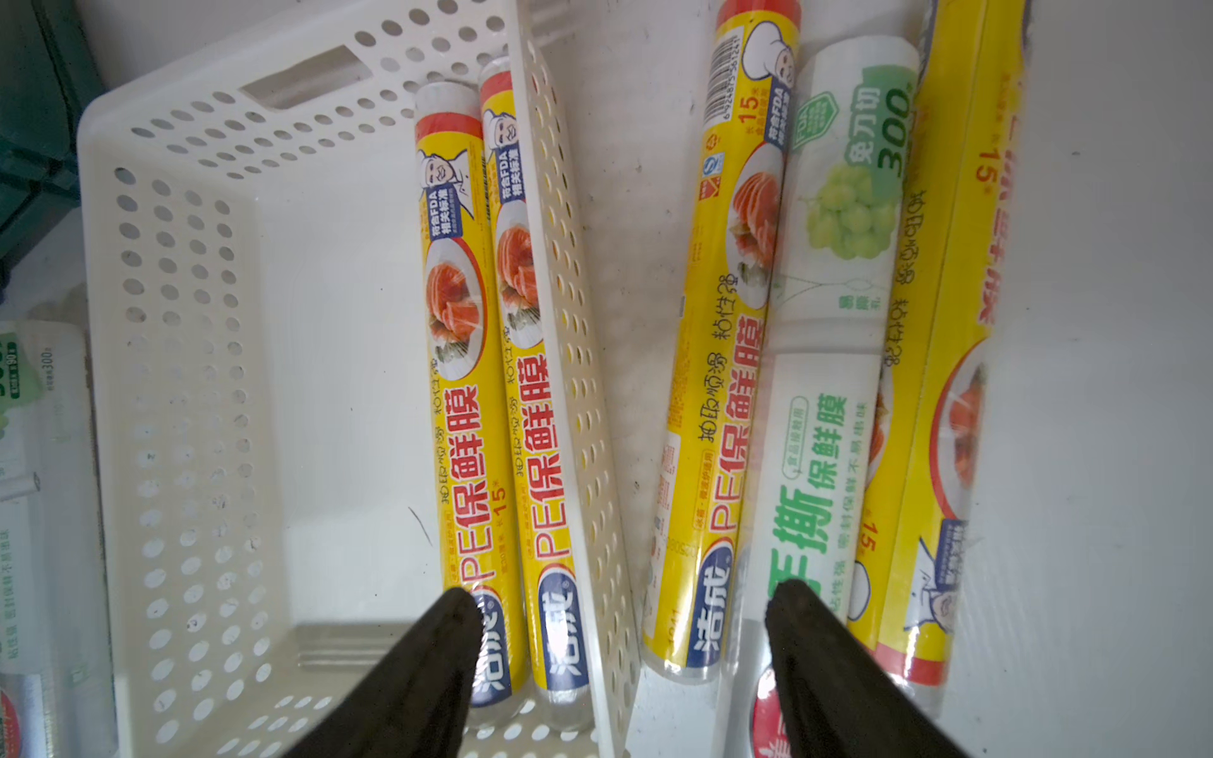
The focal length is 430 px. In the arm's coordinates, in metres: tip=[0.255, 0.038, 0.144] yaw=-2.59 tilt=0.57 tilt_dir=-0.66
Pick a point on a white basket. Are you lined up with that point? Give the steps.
White basket: at (254, 259)
Going straight down, the gripper lands at: (662, 505)
Gap right in the image: about -0.279 m
Gap up in the image: about 0.133 m
Image right, in the arm's axes = (cos(yaw), sin(yaw)) = (cos(-2.59), sin(-2.59)) = (-0.852, -0.524)
Image up, in the arm's axes = (-sin(yaw), cos(yaw)) = (0.524, -0.852)
Move = gap right * image right + gap up * image up = -0.279 * (-0.852, -0.524) + 0.133 * (0.524, -0.852) = (0.307, 0.033) m
Target = tip + move = (0.255, 0.038) + (0.307, 0.033) = (0.562, 0.071) m
Distance to move = sqrt(0.307^2 + 0.033^2) = 0.309 m
Lined up (within 0.02 m)? 0.309 >= 0.02, so no
